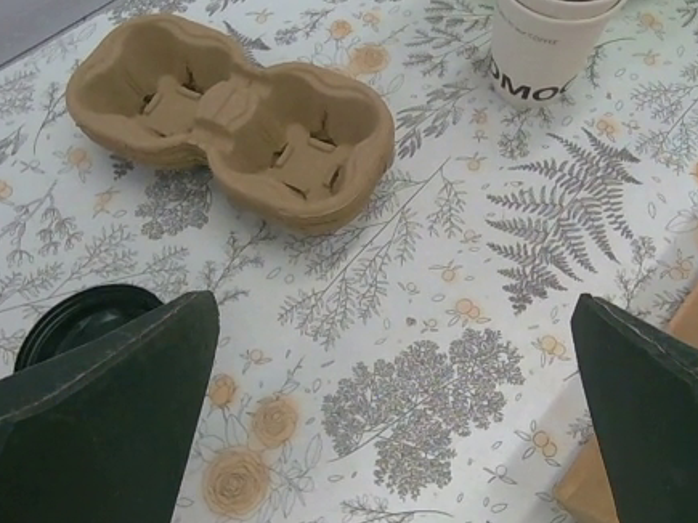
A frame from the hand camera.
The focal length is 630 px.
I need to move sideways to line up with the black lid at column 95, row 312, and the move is 19 cm to the left.
